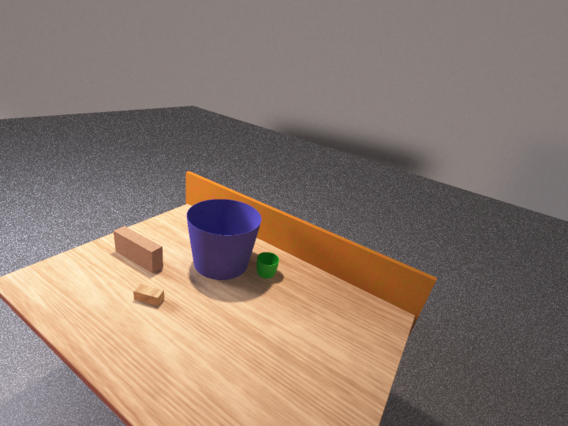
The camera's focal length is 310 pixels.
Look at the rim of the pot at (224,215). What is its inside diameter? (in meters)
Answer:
0.257 metres
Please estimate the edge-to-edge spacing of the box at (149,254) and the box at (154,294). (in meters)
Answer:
0.092 metres
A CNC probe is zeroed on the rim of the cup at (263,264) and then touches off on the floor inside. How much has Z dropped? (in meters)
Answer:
0.065 metres
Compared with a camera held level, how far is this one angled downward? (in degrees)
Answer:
27°
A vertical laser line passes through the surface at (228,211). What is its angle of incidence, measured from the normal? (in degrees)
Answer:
83°
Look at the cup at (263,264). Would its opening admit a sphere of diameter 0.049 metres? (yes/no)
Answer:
yes
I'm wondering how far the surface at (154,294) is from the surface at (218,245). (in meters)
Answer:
0.243 metres
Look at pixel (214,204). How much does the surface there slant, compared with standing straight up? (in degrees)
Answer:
6°
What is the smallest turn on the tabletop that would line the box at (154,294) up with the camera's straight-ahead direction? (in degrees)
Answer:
83°
